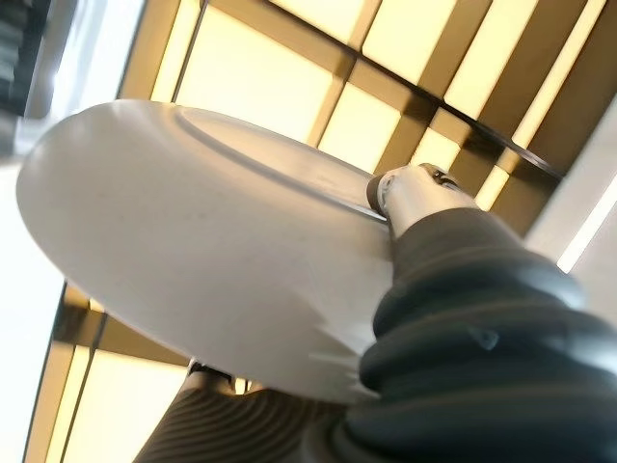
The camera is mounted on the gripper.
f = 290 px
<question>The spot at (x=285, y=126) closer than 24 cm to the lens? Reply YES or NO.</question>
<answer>NO</answer>
